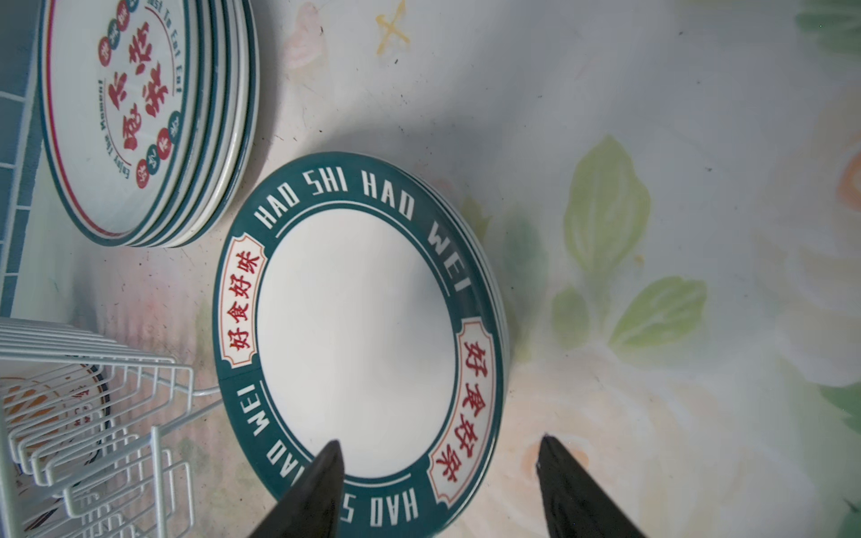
Which border of the image, left or right, is farther from the dish rack at column 97, row 398?
Right.

If this image were projected onto a see-through screen, is the dish rack at column 97, row 398 on the left or right for viewers behind the screen?
Right.

